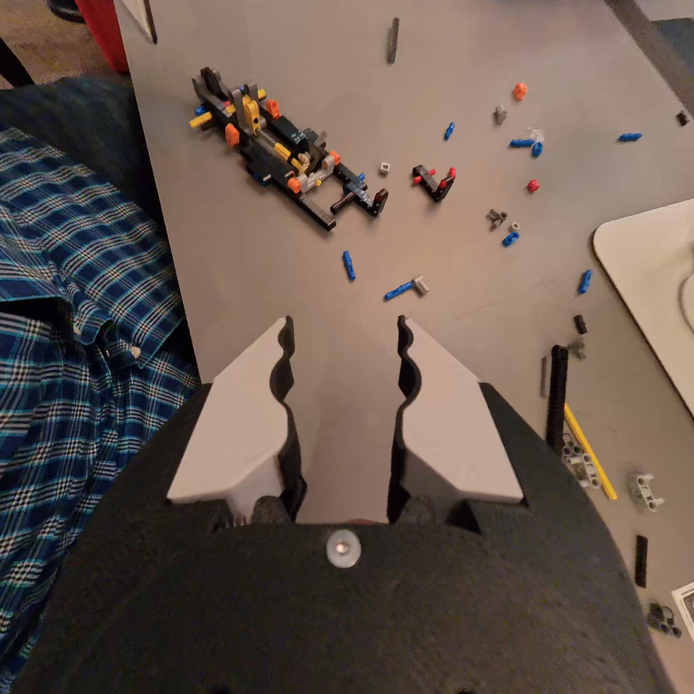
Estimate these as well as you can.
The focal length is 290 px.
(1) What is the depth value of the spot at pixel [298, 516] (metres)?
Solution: It's about 0.187 metres away.
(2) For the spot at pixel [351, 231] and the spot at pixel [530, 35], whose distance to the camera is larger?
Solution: The spot at pixel [530, 35] is the more distant one.
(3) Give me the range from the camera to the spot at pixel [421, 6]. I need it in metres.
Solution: Its depth is about 0.334 metres.
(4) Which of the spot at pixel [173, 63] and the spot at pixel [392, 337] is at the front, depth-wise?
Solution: It's the spot at pixel [392, 337].
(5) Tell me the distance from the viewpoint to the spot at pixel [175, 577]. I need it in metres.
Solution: The depth is 0.046 metres.
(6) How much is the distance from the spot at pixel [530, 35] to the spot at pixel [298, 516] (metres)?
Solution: ~0.557 metres
